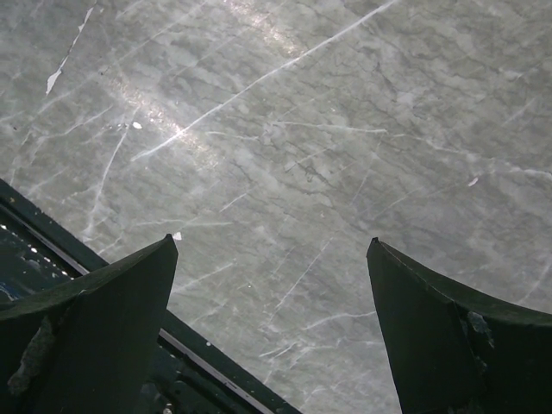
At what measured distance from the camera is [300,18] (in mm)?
263

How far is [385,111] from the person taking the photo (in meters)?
0.271

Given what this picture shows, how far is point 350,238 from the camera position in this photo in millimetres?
299

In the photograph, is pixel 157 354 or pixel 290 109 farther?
pixel 157 354

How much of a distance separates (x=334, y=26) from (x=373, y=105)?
68 mm

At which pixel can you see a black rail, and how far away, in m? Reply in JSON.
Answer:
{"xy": [52, 260], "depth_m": 0.346}

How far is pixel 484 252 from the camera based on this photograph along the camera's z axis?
0.940 ft

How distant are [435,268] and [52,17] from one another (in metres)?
0.395

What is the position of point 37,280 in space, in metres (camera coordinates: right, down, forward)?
(-0.256, 0.079, 0.351)

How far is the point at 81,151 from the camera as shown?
313mm

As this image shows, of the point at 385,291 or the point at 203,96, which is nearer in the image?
the point at 385,291

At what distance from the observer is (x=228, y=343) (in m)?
0.341

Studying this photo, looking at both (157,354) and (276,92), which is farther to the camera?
(157,354)

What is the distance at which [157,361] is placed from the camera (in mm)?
356

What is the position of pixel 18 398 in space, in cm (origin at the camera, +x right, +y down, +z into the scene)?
(-5.2, 3.8, 6.7)

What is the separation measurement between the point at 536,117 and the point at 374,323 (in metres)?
0.217

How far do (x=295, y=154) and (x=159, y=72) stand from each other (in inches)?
5.34

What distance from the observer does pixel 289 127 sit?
283 millimetres
